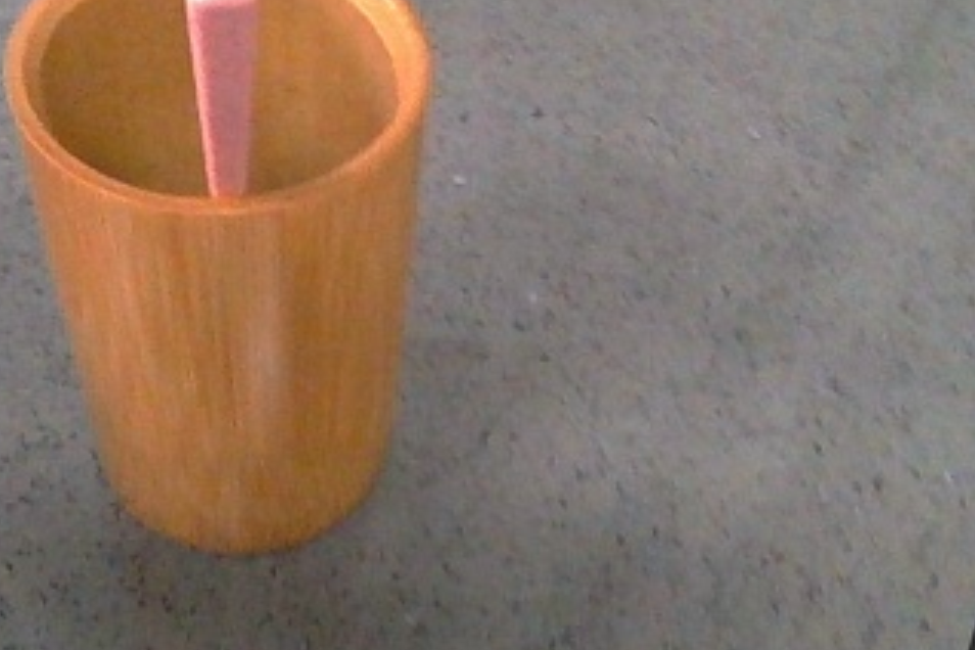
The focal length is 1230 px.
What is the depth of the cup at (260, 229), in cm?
24.1
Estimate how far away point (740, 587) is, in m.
0.306
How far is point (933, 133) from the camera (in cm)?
41.3
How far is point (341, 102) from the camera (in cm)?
26.5
